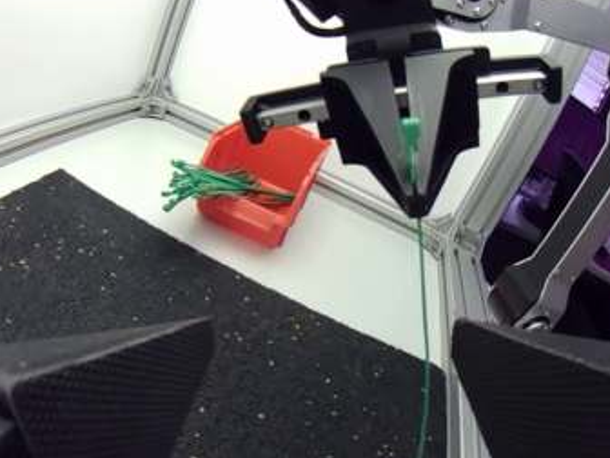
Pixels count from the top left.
Give me the range from the camera to the surface at (256, 442). Measure in centimetres. Return JSON. Answer: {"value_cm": 31.1}
Need depth of the surface at (387, 286) from the camera. Measure in centimetres. Return JSON. Answer: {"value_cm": 62.3}
Checking: how far is the surface at (554, 298) from my camera right now, in centimetres? Return JSON. Answer: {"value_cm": 35.4}
Which is farther from the spot the photo was taken from, the surface at (86, 222) or the surface at (340, 438)? Return JSON. Answer: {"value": "surface at (86, 222)"}
